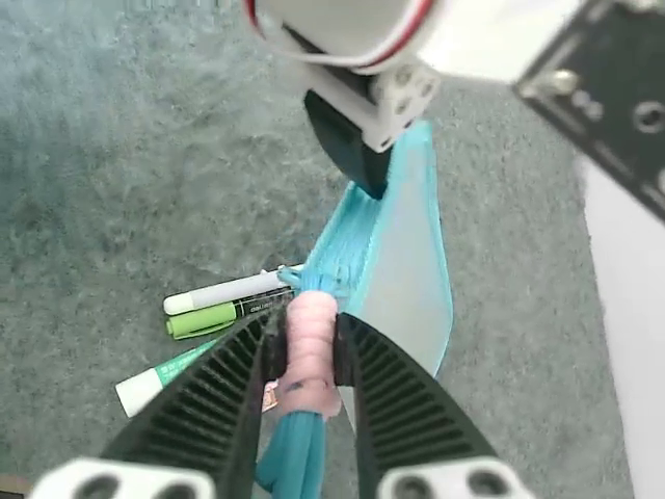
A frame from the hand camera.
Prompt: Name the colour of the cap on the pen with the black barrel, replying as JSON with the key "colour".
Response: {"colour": "green"}

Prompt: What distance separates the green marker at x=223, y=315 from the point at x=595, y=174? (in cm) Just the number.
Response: 40.2

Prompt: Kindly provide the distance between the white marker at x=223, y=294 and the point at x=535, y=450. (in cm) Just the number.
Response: 31.9

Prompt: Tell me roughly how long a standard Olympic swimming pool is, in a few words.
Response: 50 metres long

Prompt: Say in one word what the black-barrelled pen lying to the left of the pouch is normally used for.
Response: writing

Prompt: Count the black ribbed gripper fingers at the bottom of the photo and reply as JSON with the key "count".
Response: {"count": 2}

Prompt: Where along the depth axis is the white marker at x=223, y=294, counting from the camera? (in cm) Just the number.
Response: 29.0

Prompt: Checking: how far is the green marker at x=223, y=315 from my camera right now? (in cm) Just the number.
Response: 28.8

